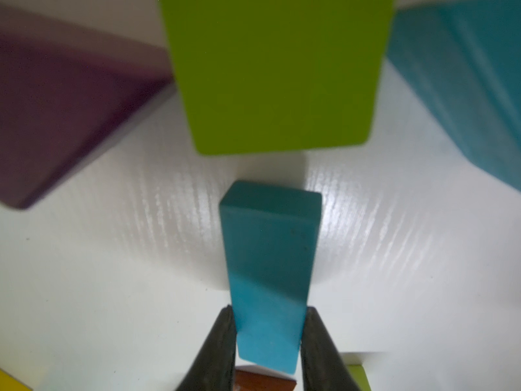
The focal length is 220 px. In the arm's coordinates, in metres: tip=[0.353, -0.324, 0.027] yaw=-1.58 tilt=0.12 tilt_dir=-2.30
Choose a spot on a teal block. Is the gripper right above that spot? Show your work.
Teal block: at (261, 300)
Spot straight below the gripper: (268, 318)
Offset right in the picture ≈ -0.003 m
Offset up in the picture ≈ 0.021 m
Picture right, in the arm's axes = (cos(yaw), sin(yaw)) = (cos(-1.58), sin(-1.58)) = (-0.009, -1.000)
Picture up, in the arm's axes = (-sin(yaw), cos(yaw)) = (1.000, -0.009)
Move = offset right * picture right + offset up * picture up = -0.003 * (-0.009, -1.000) + 0.021 * (1.000, -0.009) = (0.021, 0.003) m
Goal = tip + move = (0.353, -0.324) + (0.021, 0.003) = (0.374, -0.321) m
Distance to move = sqrt(0.021^2 + 0.003^2) = 0.021 m
Lined up (within 0.02 m)? 0.021 >= 0.02, so no
